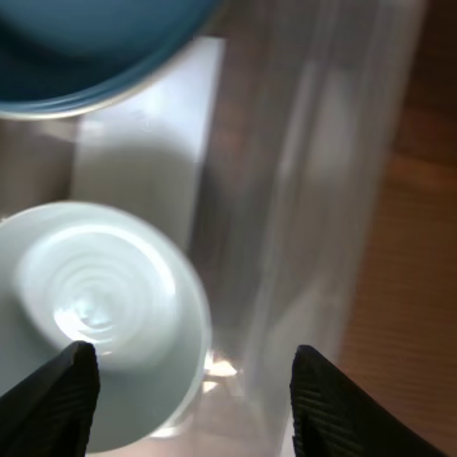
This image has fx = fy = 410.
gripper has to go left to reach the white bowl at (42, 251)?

yep

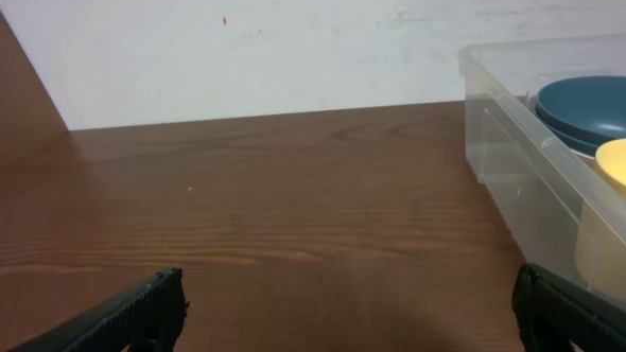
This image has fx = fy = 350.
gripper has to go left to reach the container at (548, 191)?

nope

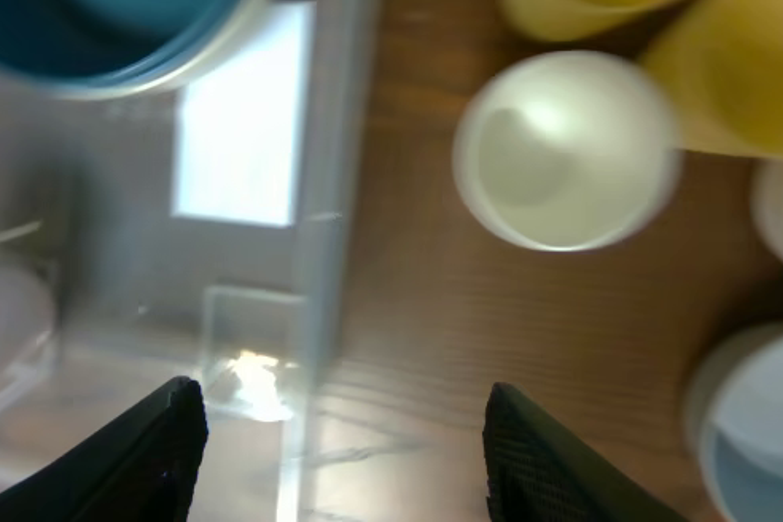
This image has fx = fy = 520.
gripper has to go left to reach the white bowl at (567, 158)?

nope

